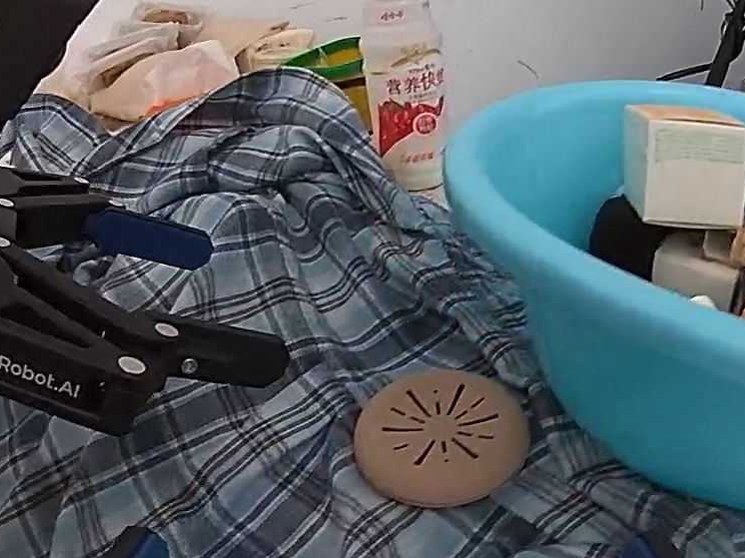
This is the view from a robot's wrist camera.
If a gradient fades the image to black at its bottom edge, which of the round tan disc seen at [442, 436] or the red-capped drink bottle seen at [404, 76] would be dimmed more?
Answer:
the round tan disc
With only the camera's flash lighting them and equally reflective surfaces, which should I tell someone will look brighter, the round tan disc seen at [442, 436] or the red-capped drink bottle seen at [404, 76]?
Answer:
the round tan disc
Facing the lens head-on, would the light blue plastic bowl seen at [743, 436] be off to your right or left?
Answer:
left
